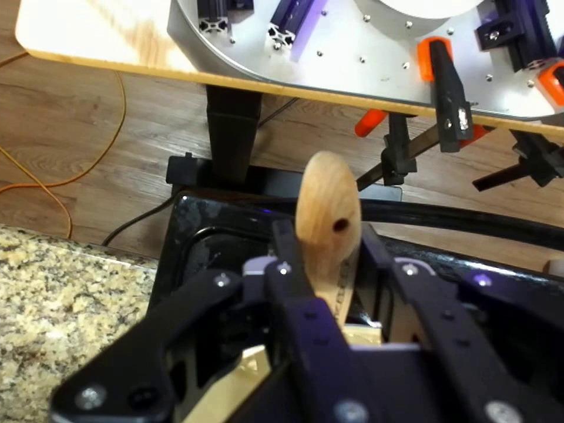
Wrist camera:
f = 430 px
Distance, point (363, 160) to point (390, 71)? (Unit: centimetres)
93.3 cm.
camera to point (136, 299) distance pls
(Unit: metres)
0.381 m.
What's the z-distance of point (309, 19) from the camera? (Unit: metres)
0.395 m.
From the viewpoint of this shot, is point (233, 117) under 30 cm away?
Nope.
